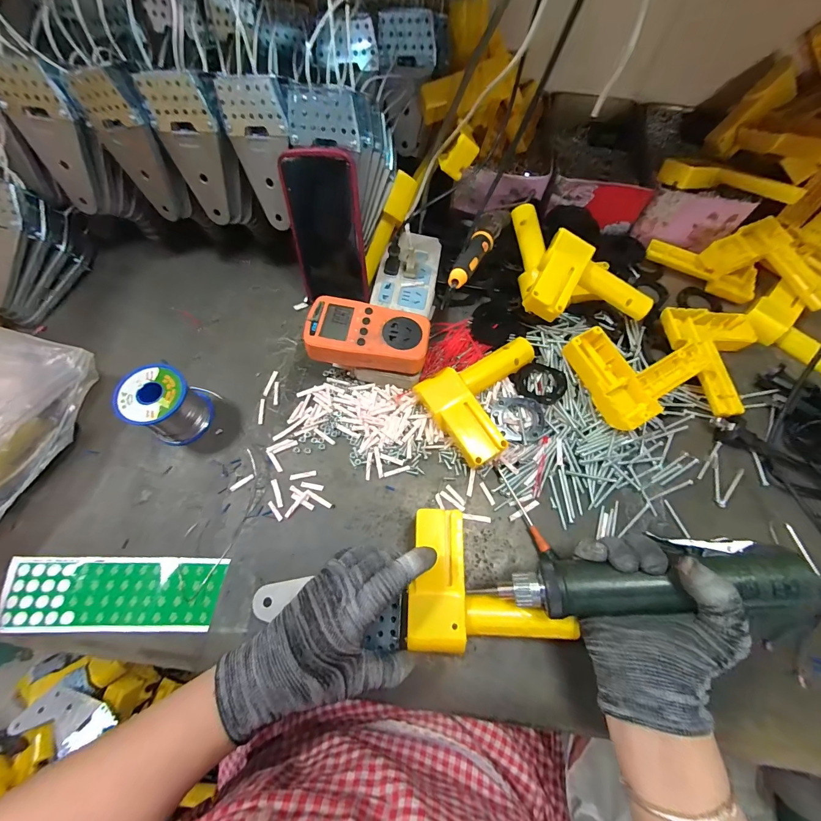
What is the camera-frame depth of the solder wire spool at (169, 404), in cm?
37.9
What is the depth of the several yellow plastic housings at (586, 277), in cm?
44.8
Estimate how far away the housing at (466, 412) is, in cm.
40.7
